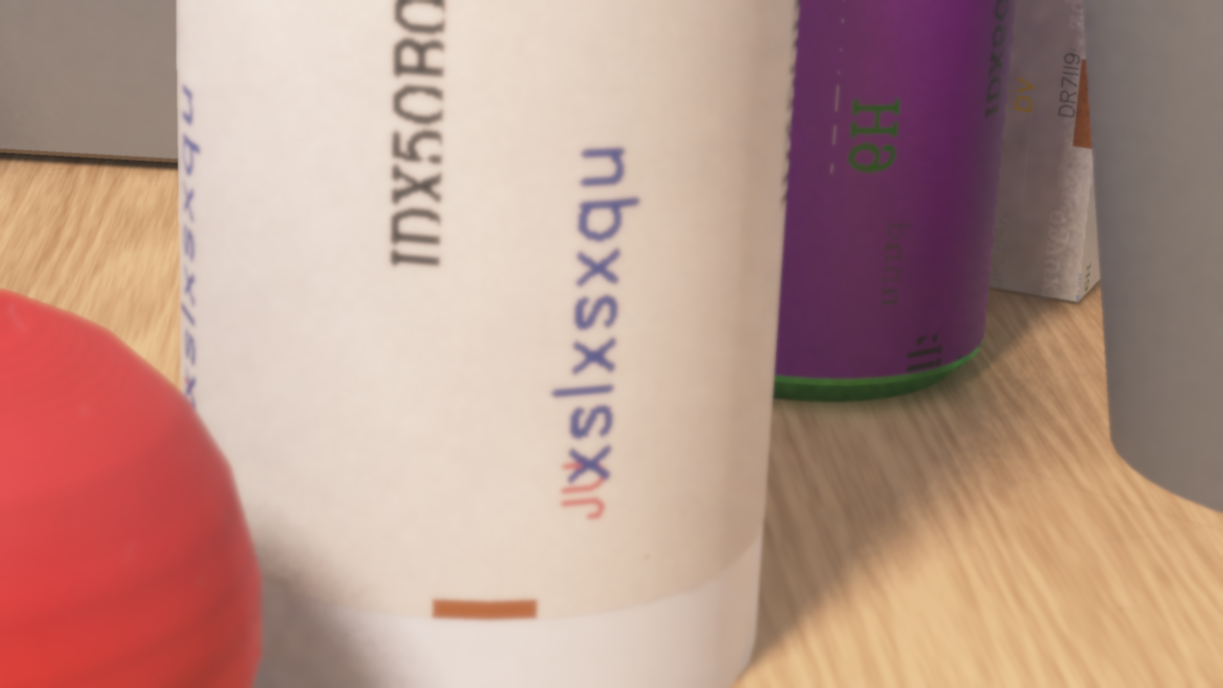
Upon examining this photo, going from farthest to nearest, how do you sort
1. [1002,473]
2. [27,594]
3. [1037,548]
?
[1002,473], [1037,548], [27,594]

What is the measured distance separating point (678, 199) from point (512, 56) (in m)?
0.023

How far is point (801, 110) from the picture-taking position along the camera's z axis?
344 millimetres

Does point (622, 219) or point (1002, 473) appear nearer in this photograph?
point (622, 219)

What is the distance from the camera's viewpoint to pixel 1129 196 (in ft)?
1.070

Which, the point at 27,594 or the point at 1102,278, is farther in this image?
the point at 1102,278

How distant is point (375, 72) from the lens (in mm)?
238

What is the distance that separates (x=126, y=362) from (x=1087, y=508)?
0.504 ft

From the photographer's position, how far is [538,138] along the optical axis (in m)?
0.239

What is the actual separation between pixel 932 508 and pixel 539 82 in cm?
11.1

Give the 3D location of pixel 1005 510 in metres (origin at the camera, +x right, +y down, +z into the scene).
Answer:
(0.050, 0.021, 0.327)

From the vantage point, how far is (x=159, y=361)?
36.6cm

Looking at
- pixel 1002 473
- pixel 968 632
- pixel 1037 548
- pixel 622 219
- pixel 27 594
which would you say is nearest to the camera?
pixel 27 594

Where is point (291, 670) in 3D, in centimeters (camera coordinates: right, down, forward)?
(-3.3, 3.3, 26.2)

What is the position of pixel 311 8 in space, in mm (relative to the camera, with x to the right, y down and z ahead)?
(-28, -31, 239)

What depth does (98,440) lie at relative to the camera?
0.669 ft

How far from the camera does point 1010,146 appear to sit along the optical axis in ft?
1.333

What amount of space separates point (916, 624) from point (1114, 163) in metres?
0.072

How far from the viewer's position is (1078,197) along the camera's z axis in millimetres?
404

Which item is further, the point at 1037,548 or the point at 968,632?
the point at 1037,548

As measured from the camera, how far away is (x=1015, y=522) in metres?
0.324

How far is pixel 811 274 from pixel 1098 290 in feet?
0.275

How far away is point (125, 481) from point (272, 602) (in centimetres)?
6.0
